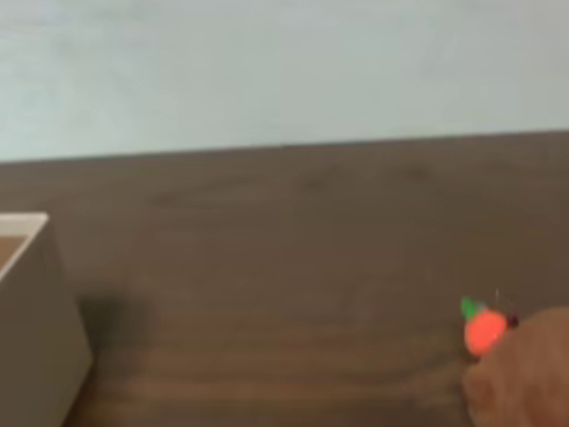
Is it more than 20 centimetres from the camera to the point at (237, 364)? yes
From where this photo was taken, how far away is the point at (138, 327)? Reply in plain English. Close to 38.0 centimetres.
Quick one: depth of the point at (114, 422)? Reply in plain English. Its depth is about 31.3 centimetres.
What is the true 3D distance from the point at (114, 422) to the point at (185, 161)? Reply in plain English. Close to 32.7 centimetres.
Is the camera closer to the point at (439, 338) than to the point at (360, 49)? yes
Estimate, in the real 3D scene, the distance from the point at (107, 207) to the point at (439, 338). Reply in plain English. Approximately 30.7 centimetres.
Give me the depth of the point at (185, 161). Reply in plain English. Estimated at 59.7 centimetres.
